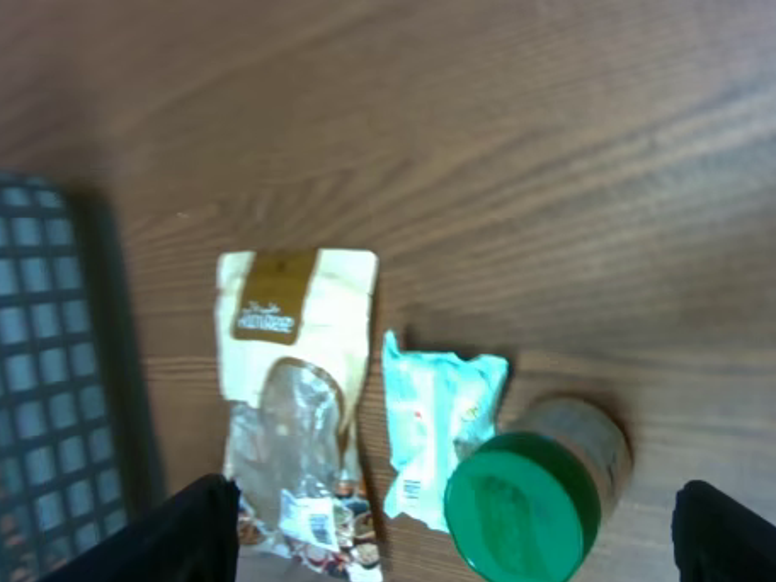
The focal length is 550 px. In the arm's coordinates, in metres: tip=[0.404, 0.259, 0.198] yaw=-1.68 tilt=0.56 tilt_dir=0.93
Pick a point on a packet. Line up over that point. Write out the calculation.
Packet: pixel (295, 296)
Going straight down, the gripper lands at: (669, 320)
Offset right in the picture ≈ -0.230 m
Offset up in the picture ≈ -0.003 m
Picture right, in the arm's axes = (cos(yaw), sin(yaw)) = (cos(-1.68), sin(-1.68)) = (-0.109, -0.994)
Picture up, in the arm's axes = (-sin(yaw), cos(yaw)) = (0.994, -0.109)
Move = offset right × picture right + offset up × picture up = -0.230 × (-0.109, -0.994) + (-0.003) × (0.994, -0.109) = (0.022, 0.229) m
Goal = tip + move = (0.404, 0.259) + (0.022, 0.229) = (0.426, 0.488) m
Distance to move = √(0.022² + 0.229²) = 0.230 m
Lined up before the move (within 0.02 m)? 0.230 ≥ 0.02, so no
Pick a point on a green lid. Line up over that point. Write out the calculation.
Green lid: pixel (521, 499)
Going straight down, the gripper lands at: (669, 320)
Offset right in the picture ≈ -0.041 m
Offset up in the picture ≈ -0.066 m
Picture right, in the arm's axes = (cos(yaw), sin(yaw)) = (cos(-1.68), sin(-1.68)) = (-0.109, -0.994)
Picture up, in the arm's axes = (-sin(yaw), cos(yaw)) = (0.994, -0.109)
Move = offset right × picture right + offset up × picture up = -0.041 × (-0.109, -0.994) + (-0.066) × (0.994, -0.109) = (-0.061, 0.048) m
Goal = tip + move = (0.404, 0.259) + (-0.061, 0.048) = (0.343, 0.307) m
Distance to move = √((-0.061)² + 0.048²) = 0.078 m
Lined up before the move (within 0.02 m)? 0.078 ≥ 0.02, so no
